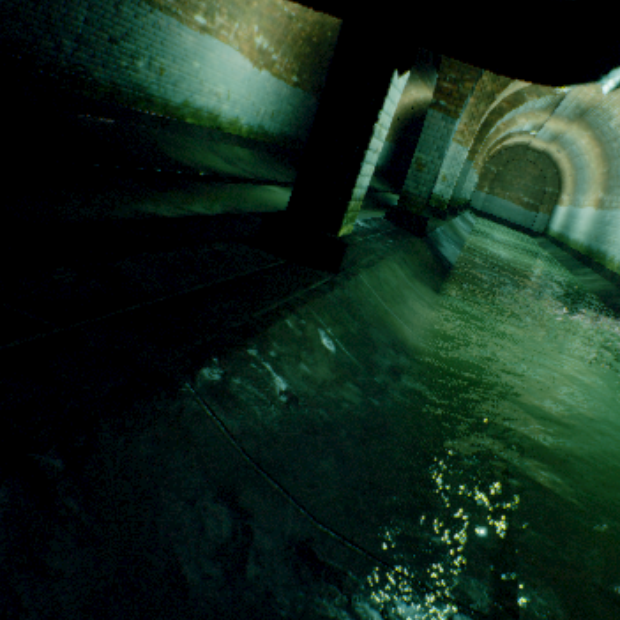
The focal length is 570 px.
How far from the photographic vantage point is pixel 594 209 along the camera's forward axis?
18513 millimetres

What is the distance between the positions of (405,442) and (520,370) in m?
2.74

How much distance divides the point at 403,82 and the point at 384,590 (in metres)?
3.39

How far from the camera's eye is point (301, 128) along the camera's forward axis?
54.9 feet

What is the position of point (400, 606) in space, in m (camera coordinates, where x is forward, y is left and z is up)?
(1.67, -0.27, -0.86)

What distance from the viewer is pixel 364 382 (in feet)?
9.49

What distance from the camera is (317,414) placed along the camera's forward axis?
2343mm

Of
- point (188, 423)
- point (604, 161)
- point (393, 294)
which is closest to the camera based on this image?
point (188, 423)

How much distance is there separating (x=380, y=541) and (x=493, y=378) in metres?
2.39

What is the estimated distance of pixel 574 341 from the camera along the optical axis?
22.7 feet

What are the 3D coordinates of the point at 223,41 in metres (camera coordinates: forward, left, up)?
(11.13, 1.62, 5.22)

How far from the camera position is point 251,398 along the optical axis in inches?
82.3

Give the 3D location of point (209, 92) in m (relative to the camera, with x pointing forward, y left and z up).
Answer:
(11.50, 1.93, 4.33)

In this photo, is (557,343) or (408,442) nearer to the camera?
(408,442)

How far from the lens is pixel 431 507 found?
86.1 inches

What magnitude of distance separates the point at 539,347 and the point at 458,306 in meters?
1.08

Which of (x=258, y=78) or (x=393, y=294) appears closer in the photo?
(x=393, y=294)

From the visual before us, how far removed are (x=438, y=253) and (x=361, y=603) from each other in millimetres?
7172

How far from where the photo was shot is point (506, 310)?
747 cm

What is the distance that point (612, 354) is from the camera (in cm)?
682

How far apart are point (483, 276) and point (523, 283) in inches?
96.8

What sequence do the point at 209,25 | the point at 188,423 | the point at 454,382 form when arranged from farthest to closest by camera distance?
1. the point at 209,25
2. the point at 454,382
3. the point at 188,423

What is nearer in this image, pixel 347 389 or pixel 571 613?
pixel 571 613
